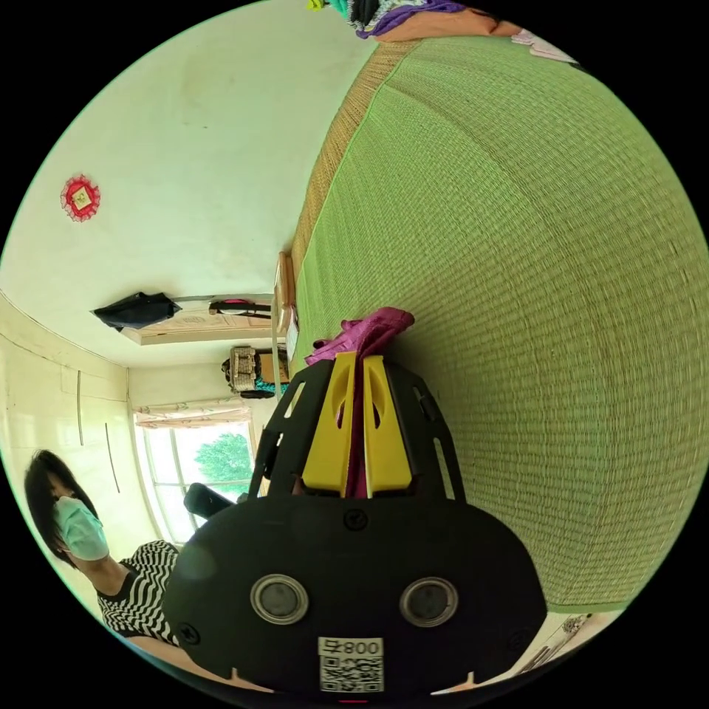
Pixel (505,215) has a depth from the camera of 11.3 cm.
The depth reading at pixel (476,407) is 16.0 cm.
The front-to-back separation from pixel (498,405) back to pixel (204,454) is 241.6 cm.
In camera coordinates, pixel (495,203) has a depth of 11.6 cm.
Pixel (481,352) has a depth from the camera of 15.5 cm.
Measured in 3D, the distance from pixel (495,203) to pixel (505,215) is 1.5 cm.
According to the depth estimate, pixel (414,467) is 6.3 cm from the camera.
